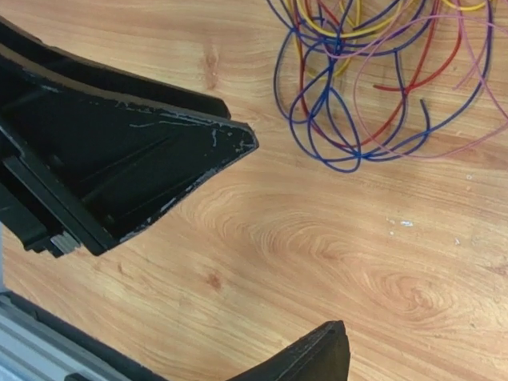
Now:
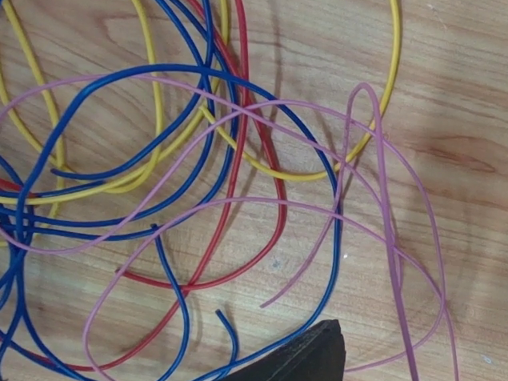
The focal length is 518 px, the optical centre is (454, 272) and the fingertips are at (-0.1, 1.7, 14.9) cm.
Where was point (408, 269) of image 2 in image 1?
out of view
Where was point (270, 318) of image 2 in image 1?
[448, 105]
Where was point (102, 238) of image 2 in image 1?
[369, 55]
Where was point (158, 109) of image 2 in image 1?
out of view
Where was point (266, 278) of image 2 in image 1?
[448, 78]
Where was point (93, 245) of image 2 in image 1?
[364, 68]
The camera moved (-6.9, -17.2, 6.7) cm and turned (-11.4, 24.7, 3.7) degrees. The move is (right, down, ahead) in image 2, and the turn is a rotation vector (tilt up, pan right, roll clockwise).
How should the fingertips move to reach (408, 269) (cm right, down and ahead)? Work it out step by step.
Match in image 1: out of view, so can't triangulate
Estimated depth ≈ 18.3 cm
Right of the camera = (x - centre x) · depth / focal length = (408 - 454) · 18.3 / 518 = -1.6 cm
Down from the camera = (y - centre y) · depth / focal length = (269 - 272) · 18.3 / 518 = -0.1 cm
From the fingertips = (right, down, depth) - fingertips = (-1.6, -0.1, 18.3) - (-0.1, 1.7, 14.9) = (-1.5, -1.8, 3.4) cm
Would closing now pinch that exact spot? no
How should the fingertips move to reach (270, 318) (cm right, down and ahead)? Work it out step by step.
Match in image 1: (448, 105)
Lens distortion: small
Without the rotation = (448, 105) rotated by (11.4, -24.7, -3.7) degrees = (177, -39)
Shift in y = -39 - 318 = -357 px
Pixels from centre = -39 - 272 = -311 px
Depth = (focal length · move down - pixels from centre · move ahead) / shift = (518 · (-17.2) - (-311) · 6.7) / (-357) = (-8909.6 - (-2083.7)) / (-357) = -6825.9 / (-357) = 19.1 cm
Right of the camera = (x - centre x) · depth / focal length = (270 - 454) · 19.1 / 518 = -6.8 cm
Down from the camera = (y - centre y) · depth / focal length = (318 - 272) · 19.1 / 518 = 1.7 cm
From the fingertips = (right, down, depth) - fingertips = (-6.8, 1.7, 19.1) - (-0.1, 1.7, 14.9) = (-6.7, 0.0, 4.2) cm
Would closing now pinch that exact spot? no
